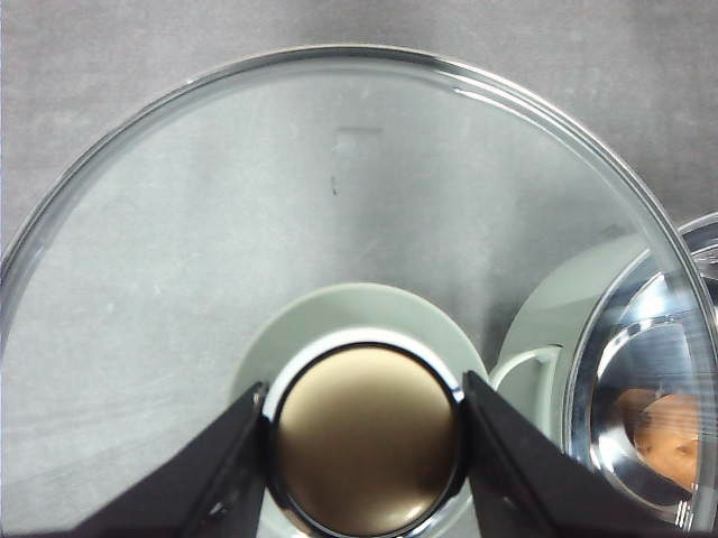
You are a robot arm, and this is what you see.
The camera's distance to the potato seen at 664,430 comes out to 30.2 centimeters.
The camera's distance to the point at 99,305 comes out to 38.9 centimeters.
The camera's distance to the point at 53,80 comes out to 41.7 centimeters.
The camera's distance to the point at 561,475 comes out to 8.0 centimeters.
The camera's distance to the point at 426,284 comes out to 39.8 centimeters.
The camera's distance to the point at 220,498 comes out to 8.1 centimeters.
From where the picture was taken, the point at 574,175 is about 41.2 centimeters away.
